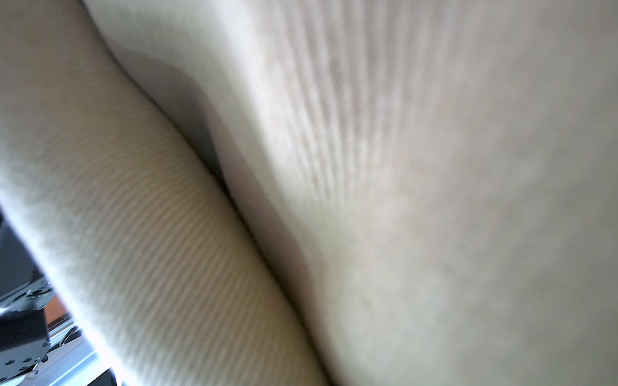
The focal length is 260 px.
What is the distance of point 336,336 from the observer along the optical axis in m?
0.06

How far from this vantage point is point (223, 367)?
5.5cm

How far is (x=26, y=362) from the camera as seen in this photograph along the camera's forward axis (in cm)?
20.1

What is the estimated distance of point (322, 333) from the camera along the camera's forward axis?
64 mm
